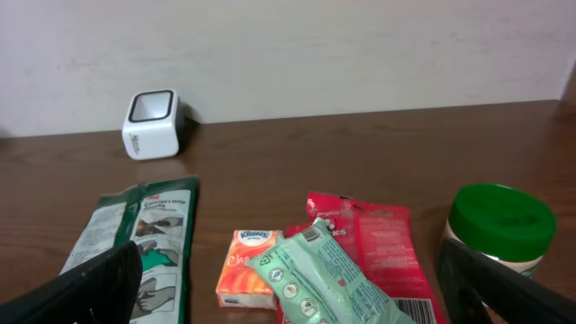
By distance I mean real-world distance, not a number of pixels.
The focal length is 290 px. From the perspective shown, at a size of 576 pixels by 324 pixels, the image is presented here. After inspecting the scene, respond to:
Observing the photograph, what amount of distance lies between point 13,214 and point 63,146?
0.219 m

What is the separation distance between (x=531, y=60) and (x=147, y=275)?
0.733 meters

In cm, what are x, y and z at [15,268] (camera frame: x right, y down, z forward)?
(-30.0, 12.0, 32.3)

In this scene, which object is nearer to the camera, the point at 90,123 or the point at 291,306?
the point at 291,306

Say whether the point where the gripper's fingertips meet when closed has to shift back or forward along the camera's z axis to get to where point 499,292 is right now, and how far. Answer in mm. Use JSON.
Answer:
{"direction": "back", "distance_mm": 30}

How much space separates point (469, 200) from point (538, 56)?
0.514 m

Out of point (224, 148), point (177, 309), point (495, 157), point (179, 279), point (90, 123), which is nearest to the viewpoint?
point (177, 309)

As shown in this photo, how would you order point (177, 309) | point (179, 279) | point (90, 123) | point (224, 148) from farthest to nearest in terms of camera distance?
point (90, 123), point (224, 148), point (179, 279), point (177, 309)

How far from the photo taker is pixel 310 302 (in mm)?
209

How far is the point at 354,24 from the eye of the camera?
523 millimetres

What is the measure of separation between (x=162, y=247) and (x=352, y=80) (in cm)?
45.2

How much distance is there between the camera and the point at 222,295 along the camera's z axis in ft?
0.817

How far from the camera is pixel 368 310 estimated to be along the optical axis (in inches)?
7.73

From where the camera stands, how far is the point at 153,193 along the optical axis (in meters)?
0.389

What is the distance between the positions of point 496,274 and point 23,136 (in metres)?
0.853

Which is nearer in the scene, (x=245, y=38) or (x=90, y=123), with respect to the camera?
(x=245, y=38)

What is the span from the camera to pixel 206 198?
40.1 centimetres

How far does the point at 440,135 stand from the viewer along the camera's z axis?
50.0 centimetres

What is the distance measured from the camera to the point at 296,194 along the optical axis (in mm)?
392

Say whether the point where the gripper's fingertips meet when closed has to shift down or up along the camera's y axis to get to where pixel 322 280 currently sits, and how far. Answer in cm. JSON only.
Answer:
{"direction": "down", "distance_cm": 5.5}

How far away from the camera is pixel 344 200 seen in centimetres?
34.4

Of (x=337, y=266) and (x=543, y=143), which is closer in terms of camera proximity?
(x=337, y=266)

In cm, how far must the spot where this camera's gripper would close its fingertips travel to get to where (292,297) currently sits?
13.9

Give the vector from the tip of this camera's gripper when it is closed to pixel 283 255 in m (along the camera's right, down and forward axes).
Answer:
(-0.001, 0.044, 0.148)

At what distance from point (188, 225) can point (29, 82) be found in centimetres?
51.6

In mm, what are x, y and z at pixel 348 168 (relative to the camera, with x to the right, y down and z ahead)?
(94, 12, 435)

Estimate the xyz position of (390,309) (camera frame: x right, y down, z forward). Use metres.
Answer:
(0.071, 0.101, 0.198)
